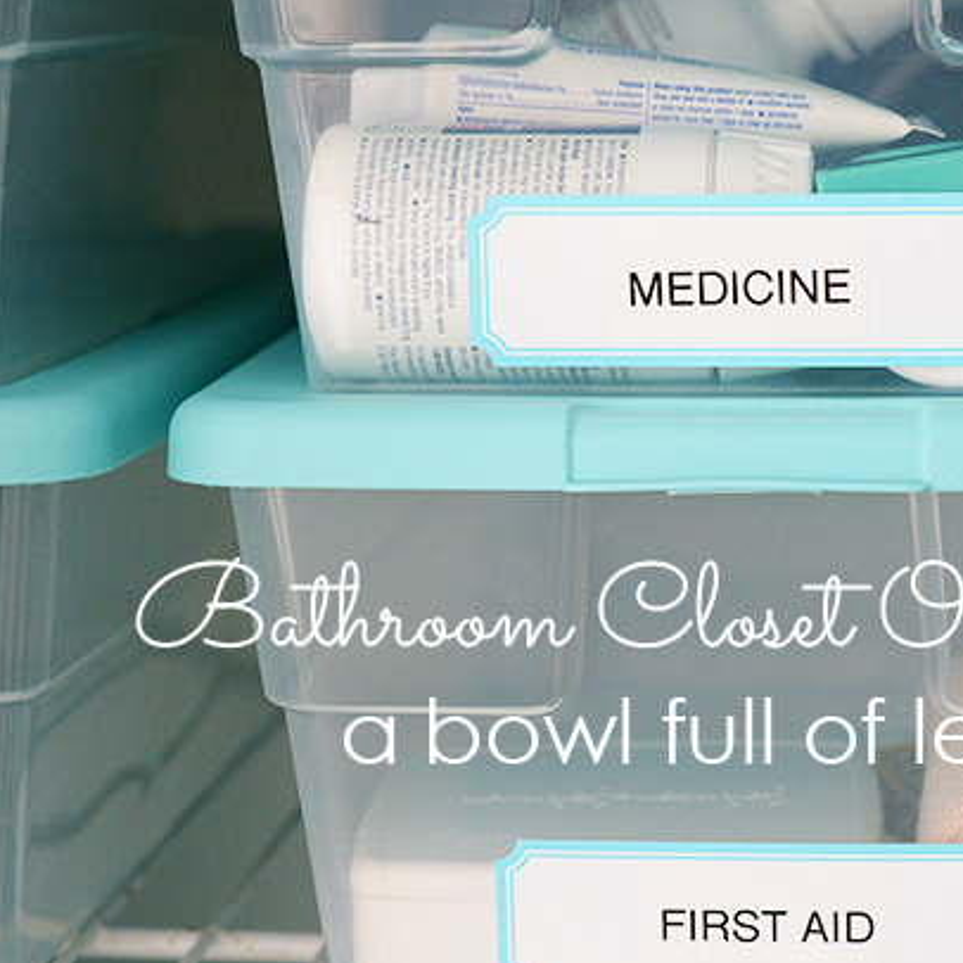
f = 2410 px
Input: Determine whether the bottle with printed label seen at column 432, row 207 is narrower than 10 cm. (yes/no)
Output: Yes
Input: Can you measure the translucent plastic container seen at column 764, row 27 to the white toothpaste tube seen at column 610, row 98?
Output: 3.1 cm
